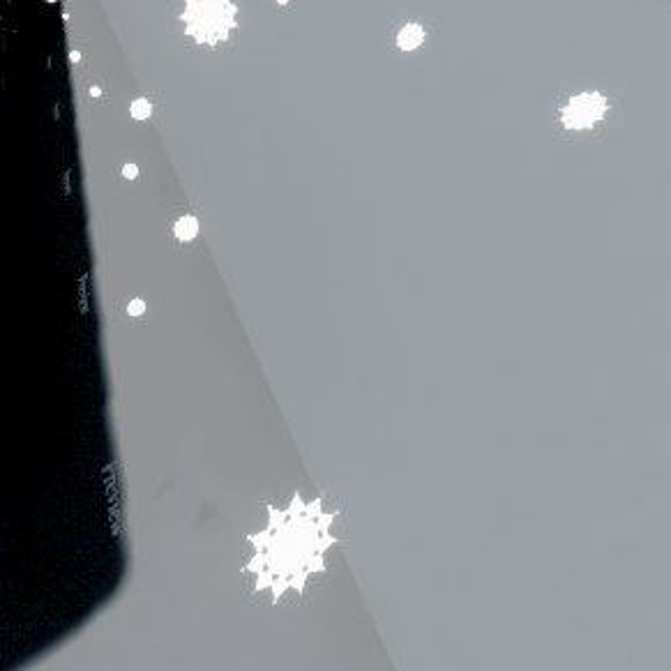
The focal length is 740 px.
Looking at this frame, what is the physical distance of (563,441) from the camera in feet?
8.92

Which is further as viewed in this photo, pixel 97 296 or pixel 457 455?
pixel 97 296

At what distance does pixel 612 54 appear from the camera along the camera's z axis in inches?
150

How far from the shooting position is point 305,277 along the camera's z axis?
4.03 m

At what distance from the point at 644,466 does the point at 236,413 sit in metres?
2.46

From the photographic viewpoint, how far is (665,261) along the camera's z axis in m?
2.95

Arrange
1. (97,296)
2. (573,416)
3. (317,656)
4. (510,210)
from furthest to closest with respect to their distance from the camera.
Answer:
1. (97,296)
2. (510,210)
3. (317,656)
4. (573,416)

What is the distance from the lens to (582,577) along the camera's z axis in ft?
7.88

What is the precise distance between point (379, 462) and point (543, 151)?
165 cm

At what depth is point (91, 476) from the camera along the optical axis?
481 cm

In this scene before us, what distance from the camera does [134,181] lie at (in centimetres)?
732

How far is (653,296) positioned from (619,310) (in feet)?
0.38

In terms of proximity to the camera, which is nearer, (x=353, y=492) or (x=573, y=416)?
(x=573, y=416)

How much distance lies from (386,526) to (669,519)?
0.94 m

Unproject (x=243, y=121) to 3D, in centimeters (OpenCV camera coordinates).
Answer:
(-73, -159, 560)

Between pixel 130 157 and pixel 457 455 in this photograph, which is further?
pixel 130 157

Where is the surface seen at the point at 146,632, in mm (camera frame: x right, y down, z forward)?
(-1018, 1601, 3742)

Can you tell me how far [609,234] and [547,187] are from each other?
0.43m

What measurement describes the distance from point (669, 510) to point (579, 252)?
1160 mm

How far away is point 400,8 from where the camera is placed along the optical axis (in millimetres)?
5237

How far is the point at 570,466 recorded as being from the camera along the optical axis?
104 inches

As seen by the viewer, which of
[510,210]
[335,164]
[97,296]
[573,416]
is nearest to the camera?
[573,416]

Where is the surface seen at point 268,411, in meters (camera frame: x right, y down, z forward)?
(-0.41, 0.45, 4.28)
